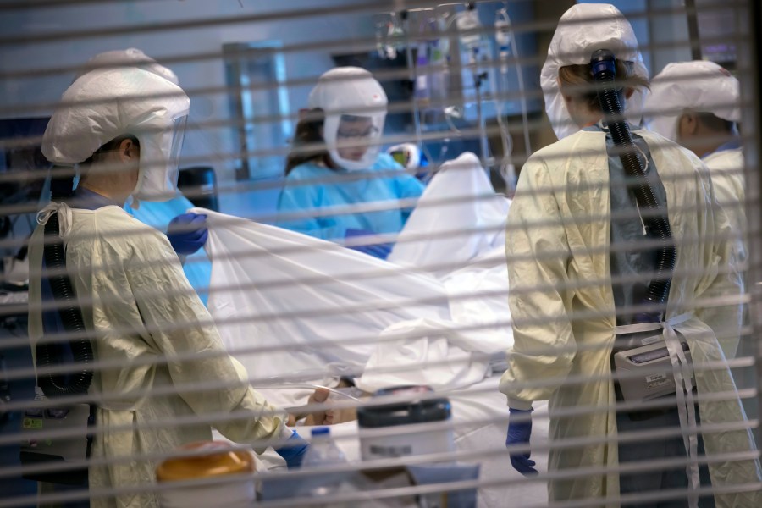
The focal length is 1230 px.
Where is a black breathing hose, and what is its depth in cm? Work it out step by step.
Pixel: (636, 176)
Edges: (598, 52), (666, 300)
Size in the image = sqrt((666 - 598)^2 + (300 - 52)^2) = 257 px
True size: about 60.3 cm
Depth = focal length * true size / size in the image = 1230 * 60.3 / 257 = 288.6 cm
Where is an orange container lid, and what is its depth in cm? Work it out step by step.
Pixel: (206, 462)
Edges: (156, 469), (251, 456)
Size in the image = sqrt((251 - 156)^2 + (469 - 456)^2) = 96 px
True size: about 18.2 cm
Depth = focal length * true size / size in the image = 1230 * 18.2 / 96 = 233.2 cm
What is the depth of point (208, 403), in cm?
293.4
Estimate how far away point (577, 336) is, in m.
2.943
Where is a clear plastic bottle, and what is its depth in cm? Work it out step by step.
Pixel: (323, 459)
Edges: (321, 427), (327, 494)
Size in the image = sqrt((327 - 321)^2 + (494 - 427)^2) = 67 px
True size: about 13.6 cm
Depth = focal length * true size / size in the image = 1230 * 13.6 / 67 = 249.7 cm
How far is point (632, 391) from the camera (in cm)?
282.4
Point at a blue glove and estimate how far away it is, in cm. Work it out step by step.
Pixel: (521, 438)
Edges: (517, 409), (524, 475)
Size in the image = sqrt((524 - 517)^2 + (475 - 409)^2) = 66 px
True size: about 15.8 cm
Depth = focal length * true size / size in the image = 1230 * 15.8 / 66 = 294.5 cm
